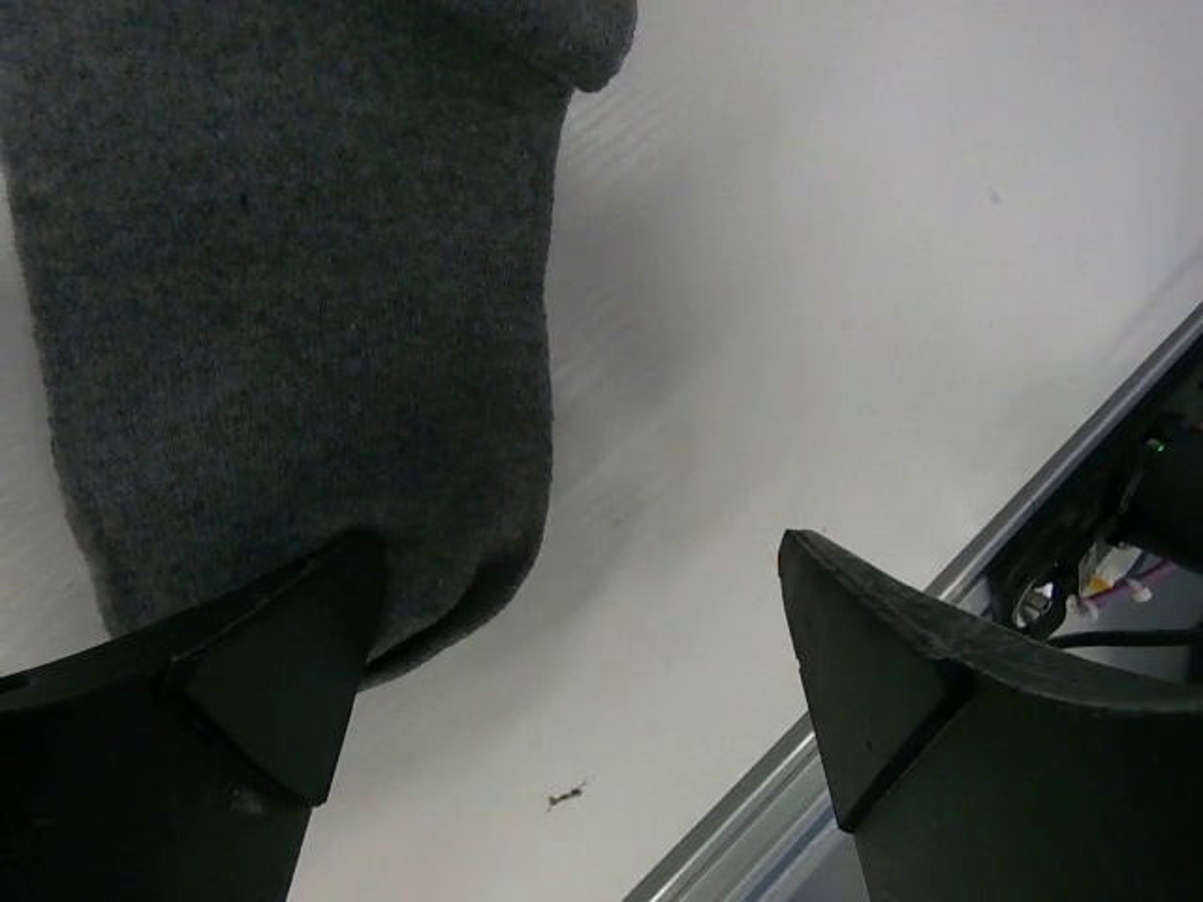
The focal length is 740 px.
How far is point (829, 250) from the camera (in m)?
0.190
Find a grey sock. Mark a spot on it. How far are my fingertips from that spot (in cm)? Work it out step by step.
Where the fingertips would meet: at (577, 541), depth ≈ 14.9 cm
Grey sock: at (282, 205), depth ≈ 11.4 cm
Forward = object depth - fingertip depth = 11.4 - 14.9 = -3.5 cm
Right of the fingertips ≈ -4.5 cm
Down from the fingertips ≈ -5.6 cm
Distance = √(forward² + right² + down²) = √((-3.5)² + (-4.5)² + (-5.6)²) = 8.0 cm
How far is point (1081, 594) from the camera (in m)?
0.373
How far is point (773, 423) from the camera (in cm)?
20.5
